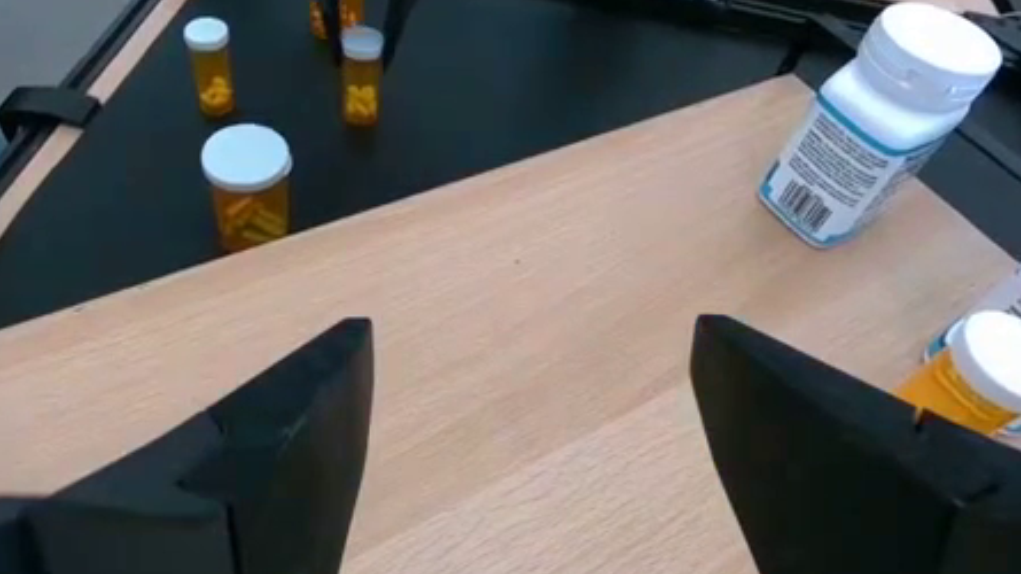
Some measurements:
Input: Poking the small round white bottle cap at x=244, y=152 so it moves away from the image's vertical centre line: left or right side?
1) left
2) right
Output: 2) right
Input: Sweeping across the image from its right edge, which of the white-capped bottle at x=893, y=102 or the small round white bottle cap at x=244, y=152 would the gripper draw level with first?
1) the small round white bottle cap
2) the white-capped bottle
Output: 2) the white-capped bottle
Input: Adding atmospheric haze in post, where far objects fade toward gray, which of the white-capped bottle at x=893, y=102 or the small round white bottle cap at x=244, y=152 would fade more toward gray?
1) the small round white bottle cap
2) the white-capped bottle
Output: 1) the small round white bottle cap
